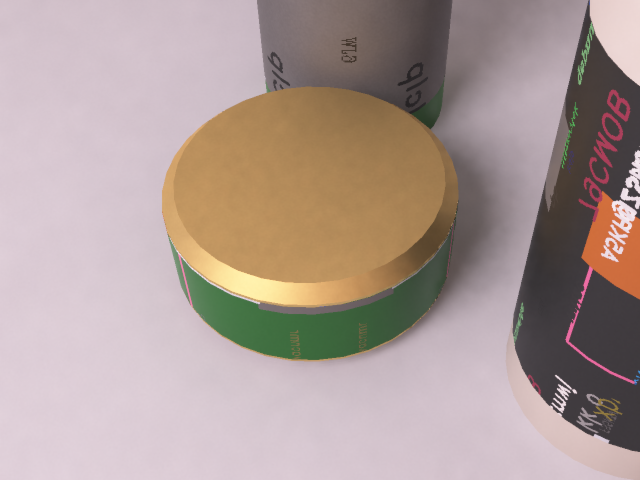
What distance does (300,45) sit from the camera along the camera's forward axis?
0.27m

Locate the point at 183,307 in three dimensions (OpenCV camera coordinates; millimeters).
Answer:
(-41, 20, 262)

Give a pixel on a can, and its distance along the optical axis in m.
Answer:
(311, 222), 0.235 m

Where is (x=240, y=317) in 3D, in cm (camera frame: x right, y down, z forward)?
(-2.1, 2.1, 23.4)

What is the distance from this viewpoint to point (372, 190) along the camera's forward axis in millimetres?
242

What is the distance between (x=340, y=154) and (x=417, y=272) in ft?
0.15

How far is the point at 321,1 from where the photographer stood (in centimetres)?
25.3

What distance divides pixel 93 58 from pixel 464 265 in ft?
0.56

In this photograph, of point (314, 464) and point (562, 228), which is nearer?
point (562, 228)

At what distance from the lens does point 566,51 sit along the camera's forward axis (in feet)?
1.09

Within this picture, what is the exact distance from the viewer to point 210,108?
1.048 feet

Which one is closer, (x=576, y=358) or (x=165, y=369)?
(x=576, y=358)

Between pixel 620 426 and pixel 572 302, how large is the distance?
0.123ft

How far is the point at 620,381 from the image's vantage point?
7.62 inches

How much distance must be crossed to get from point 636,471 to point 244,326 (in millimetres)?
108

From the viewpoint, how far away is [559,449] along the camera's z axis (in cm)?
22.8

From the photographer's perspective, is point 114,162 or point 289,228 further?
point 114,162

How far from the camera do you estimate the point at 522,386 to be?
0.757 feet
